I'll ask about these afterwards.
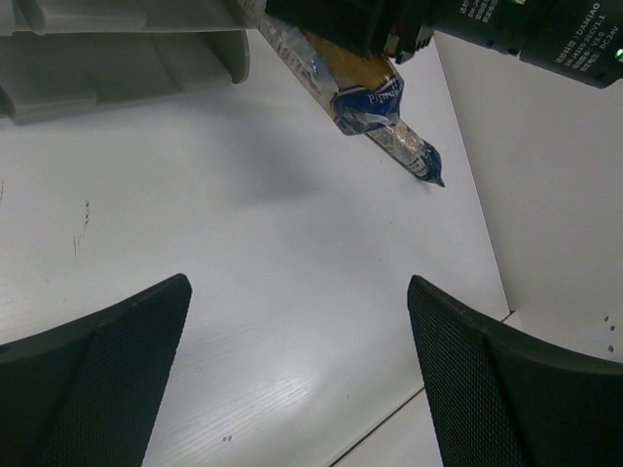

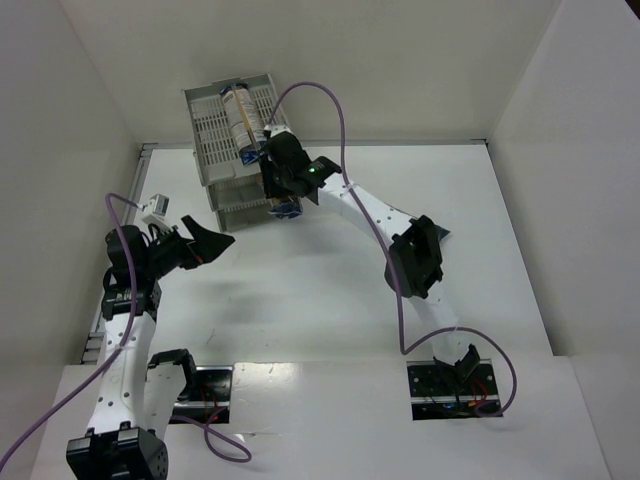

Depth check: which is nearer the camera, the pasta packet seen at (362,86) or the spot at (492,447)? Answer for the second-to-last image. The spot at (492,447)
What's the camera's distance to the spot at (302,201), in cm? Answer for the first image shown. Approx. 46.1cm
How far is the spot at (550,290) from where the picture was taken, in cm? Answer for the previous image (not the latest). Approx. 79.9cm
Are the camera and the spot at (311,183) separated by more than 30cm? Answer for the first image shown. Yes
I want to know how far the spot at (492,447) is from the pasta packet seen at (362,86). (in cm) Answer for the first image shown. Approx. 21.8cm
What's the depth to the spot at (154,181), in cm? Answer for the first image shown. Approx. 33.8cm
